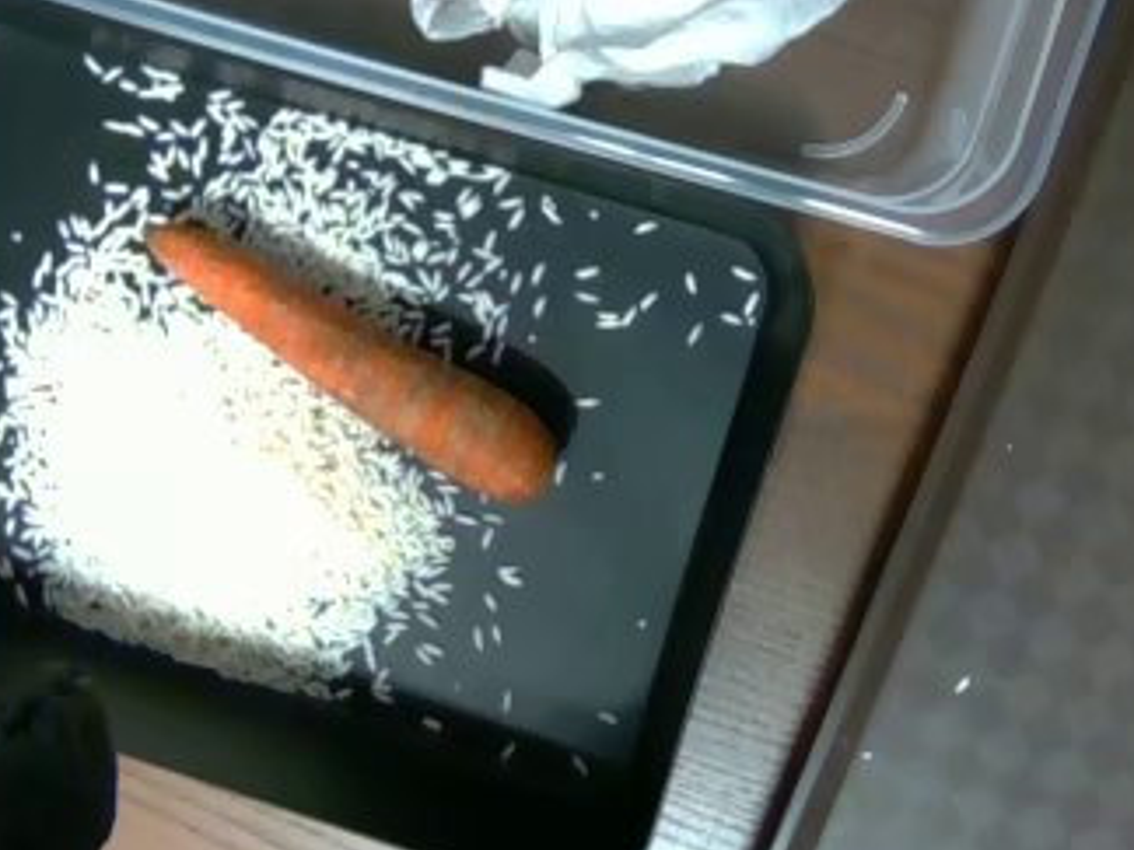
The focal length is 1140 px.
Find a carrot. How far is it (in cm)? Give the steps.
Position in the image: (432, 407)
Edges: (147, 237), (549, 478)
Span in pixels = sqrt((549 - 147)**2 + (478 - 237)**2) = 469 px
Real span ~ 13.1 cm
Distance from the camera = focal length * real span / span in pixels = 1140 * 13.1 / 469 = 31.8 cm
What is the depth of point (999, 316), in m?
0.31
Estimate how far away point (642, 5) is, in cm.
28.5
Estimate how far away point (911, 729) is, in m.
0.32
